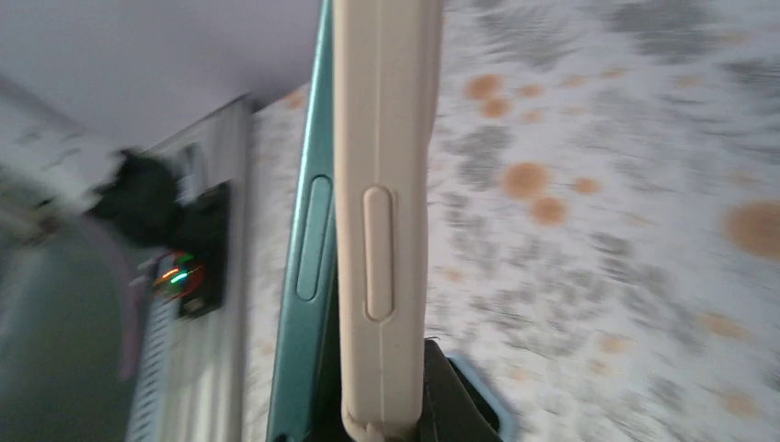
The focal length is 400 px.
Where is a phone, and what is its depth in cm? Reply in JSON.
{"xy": [385, 29], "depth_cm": 4.5}
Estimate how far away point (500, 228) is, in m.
0.353
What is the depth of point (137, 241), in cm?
43.1
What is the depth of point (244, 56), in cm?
63.9
